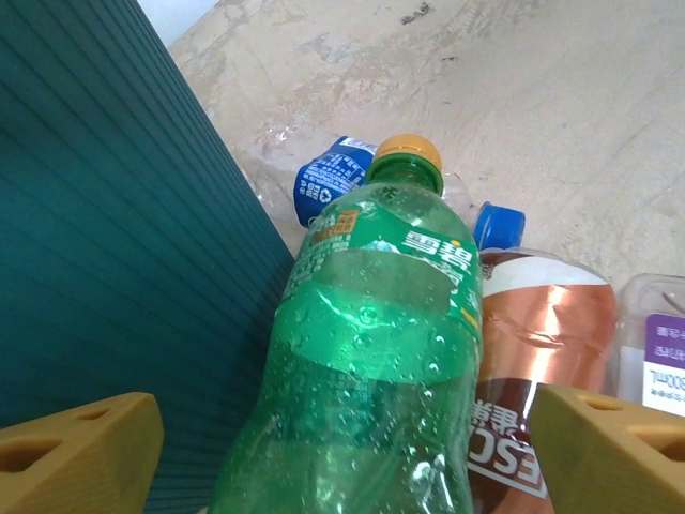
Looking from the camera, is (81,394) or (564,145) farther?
(564,145)

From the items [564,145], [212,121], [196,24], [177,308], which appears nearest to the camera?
[177,308]

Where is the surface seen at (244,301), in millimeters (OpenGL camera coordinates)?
(-36, -18, -161)

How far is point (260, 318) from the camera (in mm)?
174

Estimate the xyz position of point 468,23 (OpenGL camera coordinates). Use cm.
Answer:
(10.3, 18.3, -32.7)

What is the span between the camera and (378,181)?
0.541 ft

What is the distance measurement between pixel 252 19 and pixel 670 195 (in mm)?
413

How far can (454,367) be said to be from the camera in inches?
4.13

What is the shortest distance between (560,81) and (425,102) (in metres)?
0.086

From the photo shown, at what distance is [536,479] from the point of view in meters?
0.120

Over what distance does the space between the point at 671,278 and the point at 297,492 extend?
192 millimetres

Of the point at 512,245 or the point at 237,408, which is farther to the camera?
the point at 512,245

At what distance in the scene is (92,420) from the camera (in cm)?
8.0

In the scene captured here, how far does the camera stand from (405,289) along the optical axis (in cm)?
10.8

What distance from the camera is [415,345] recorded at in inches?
4.01

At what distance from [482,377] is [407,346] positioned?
0.046 meters

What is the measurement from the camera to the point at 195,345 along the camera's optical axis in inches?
5.29

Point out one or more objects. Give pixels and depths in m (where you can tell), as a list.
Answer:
- green bottle (375, 353): 0.099 m
- brown-orange bottle (541, 353): 0.130 m
- bin (107, 214)
